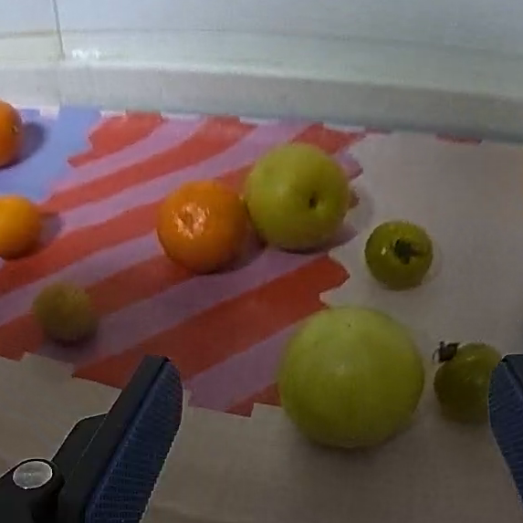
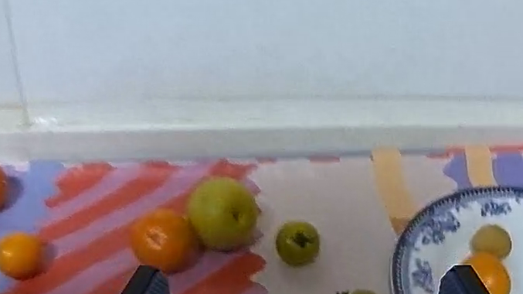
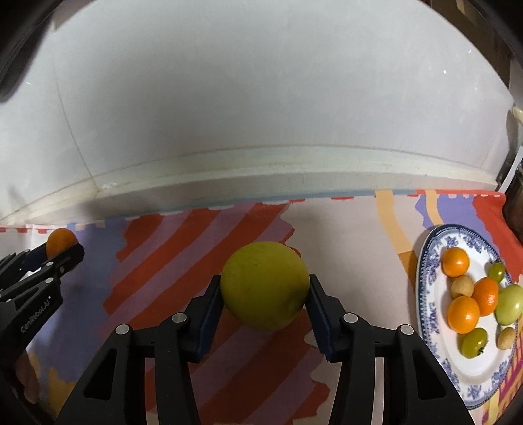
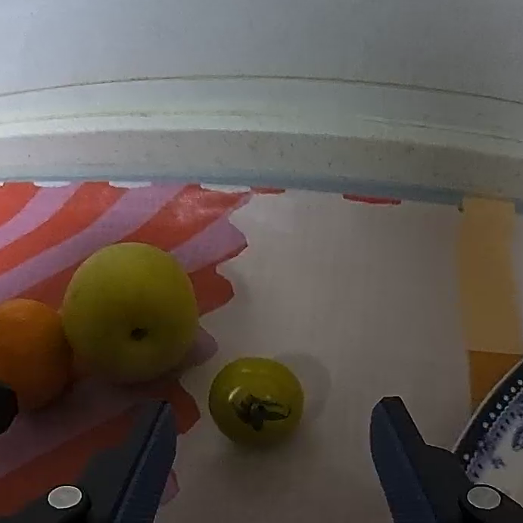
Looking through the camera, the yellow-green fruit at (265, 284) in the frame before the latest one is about 8.8 cm away.
